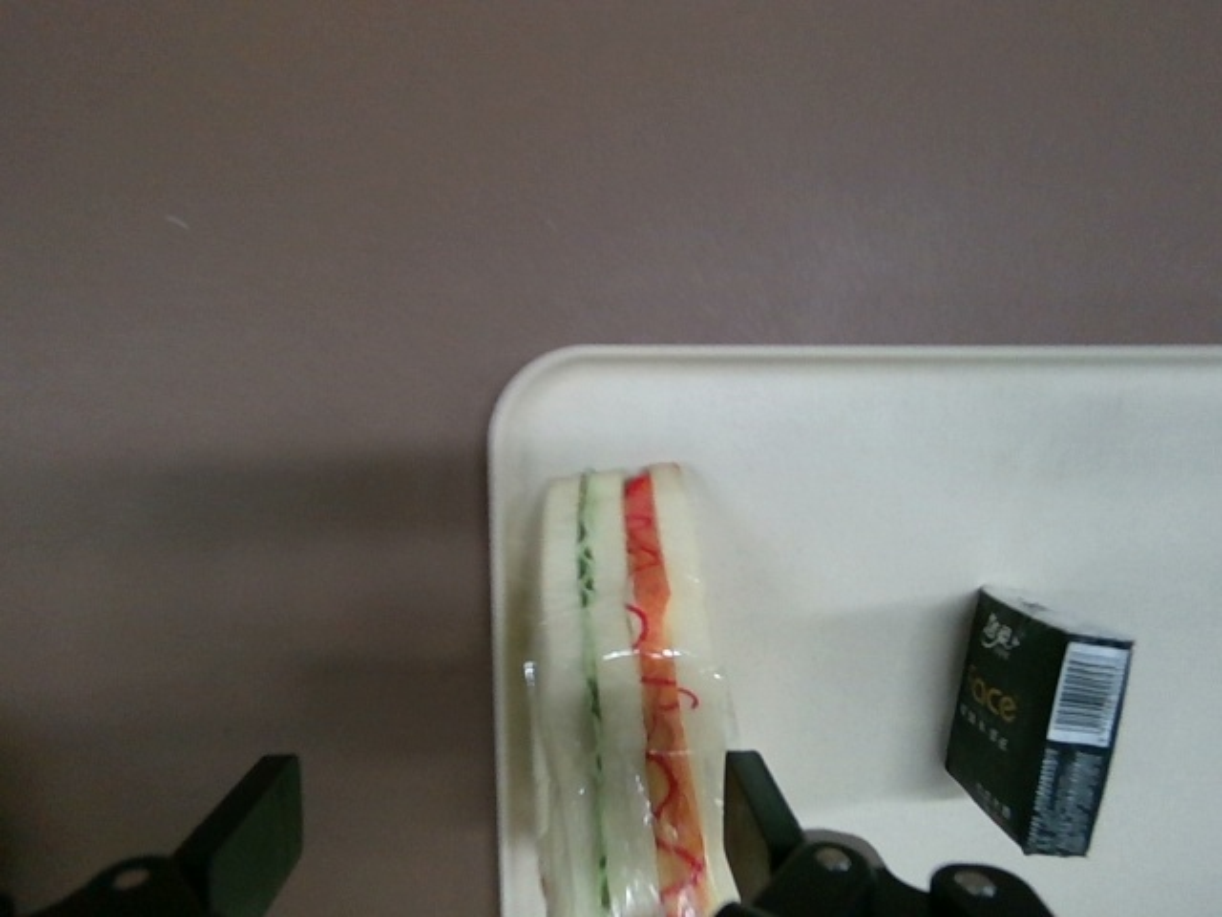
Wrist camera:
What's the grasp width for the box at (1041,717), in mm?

57mm.

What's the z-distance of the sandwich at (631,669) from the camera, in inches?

8.5in.

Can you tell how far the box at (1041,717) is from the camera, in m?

0.237m.

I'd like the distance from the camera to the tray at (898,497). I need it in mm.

278mm.

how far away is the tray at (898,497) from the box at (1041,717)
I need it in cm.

8.6cm.

